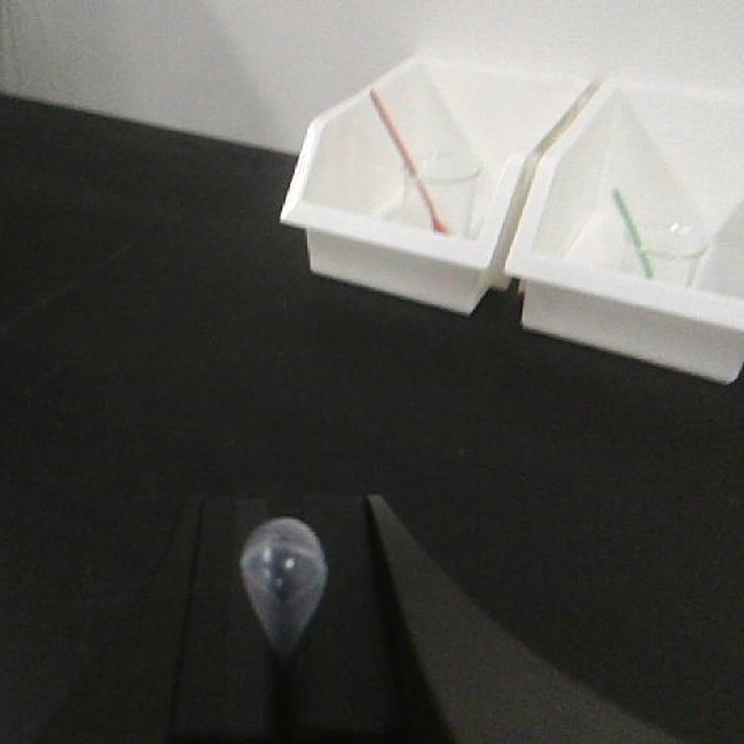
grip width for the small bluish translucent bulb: 1.1 cm
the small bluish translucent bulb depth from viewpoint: 9.4 cm
